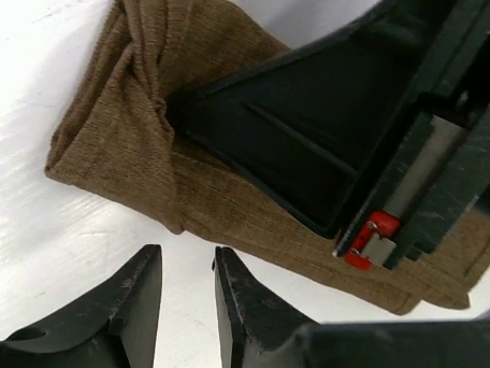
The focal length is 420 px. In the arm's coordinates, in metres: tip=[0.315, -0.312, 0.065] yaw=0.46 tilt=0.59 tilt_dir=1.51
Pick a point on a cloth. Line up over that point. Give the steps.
Cloth: pixel (171, 37)
Where the gripper would land: (167, 219)
Error right in the picture ≈ 0.004 m
Error up in the picture ≈ 0.071 m
Picture right, in the arm's axes = (cos(yaw), sin(yaw)) = (cos(0.46), sin(0.46)) = (0.896, 0.444)
Picture up, in the arm's axes = (-sin(yaw), cos(yaw)) = (-0.444, 0.896)
Move = error right · picture right + error up · picture up = 0.004 · (0.896, 0.444) + 0.071 · (-0.444, 0.896) = (-0.028, 0.065) m
New position = tip + move = (0.315, -0.312) + (-0.028, 0.065) = (0.287, -0.247) m
Length of the move = √((-0.028)² + 0.065²) = 0.071 m
Lined up before moving (within 0.02 m)? 0.071 ≥ 0.02, so no
